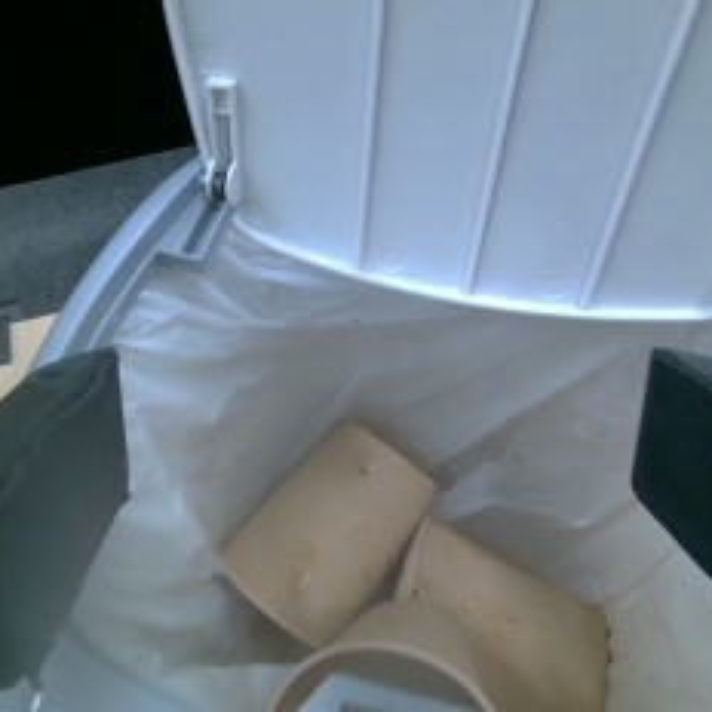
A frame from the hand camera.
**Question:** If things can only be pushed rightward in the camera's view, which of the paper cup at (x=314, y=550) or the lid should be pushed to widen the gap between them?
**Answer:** the lid

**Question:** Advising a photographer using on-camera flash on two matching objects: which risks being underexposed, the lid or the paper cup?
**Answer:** the paper cup

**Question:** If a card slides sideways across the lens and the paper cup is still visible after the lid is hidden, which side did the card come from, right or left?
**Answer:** right

